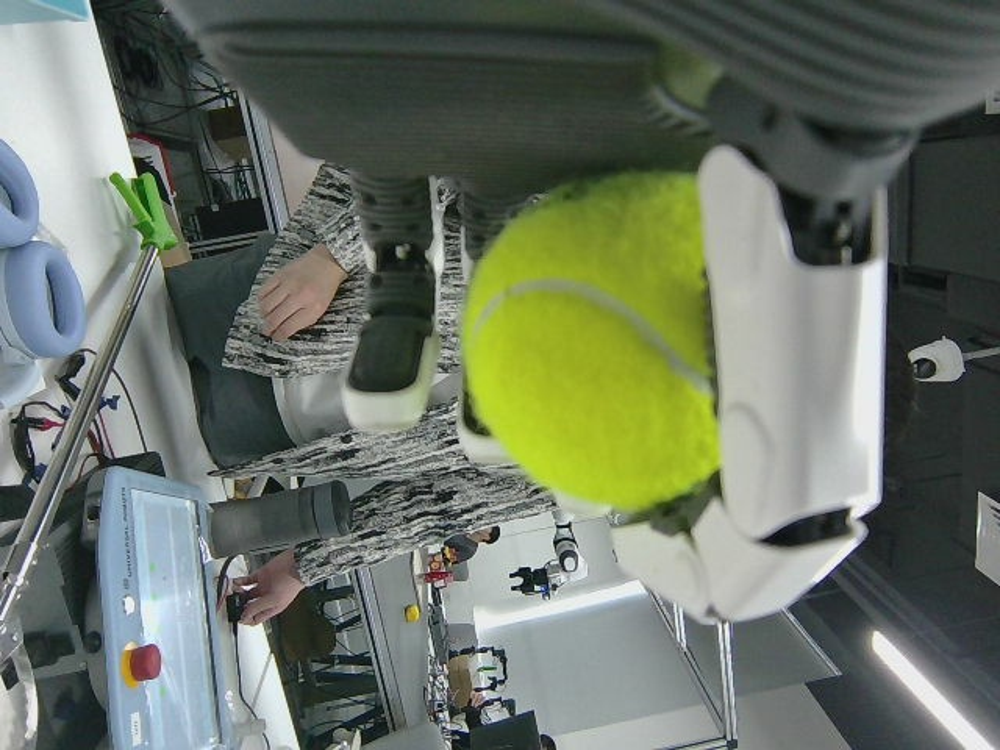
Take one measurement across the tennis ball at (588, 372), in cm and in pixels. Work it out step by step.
Real size ≈ 4.9 cm
Opposite edges: (574, 184), (599, 502)
Size in the image = √((599 − 574)² + (502 − 184)²) = 319 px
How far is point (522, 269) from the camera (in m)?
0.105
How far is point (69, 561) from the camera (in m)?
0.611
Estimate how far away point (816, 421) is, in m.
0.081
